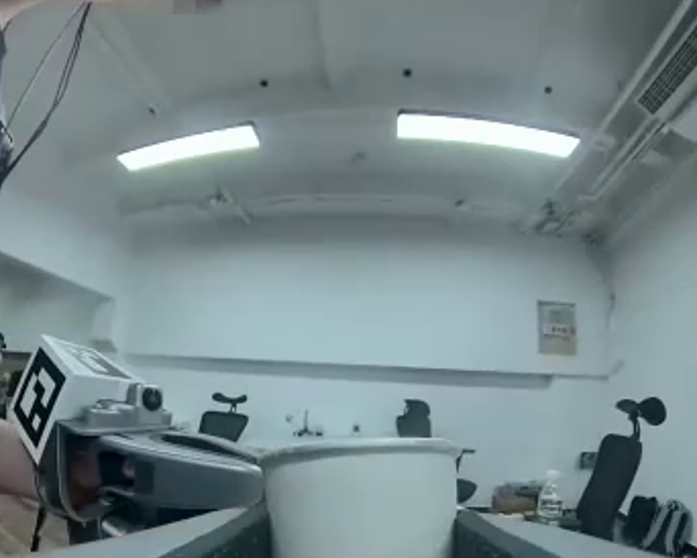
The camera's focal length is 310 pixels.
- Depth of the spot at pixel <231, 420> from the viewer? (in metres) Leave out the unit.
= 2.43
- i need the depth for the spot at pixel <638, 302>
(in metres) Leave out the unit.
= 2.32
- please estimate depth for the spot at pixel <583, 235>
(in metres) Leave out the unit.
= 3.11
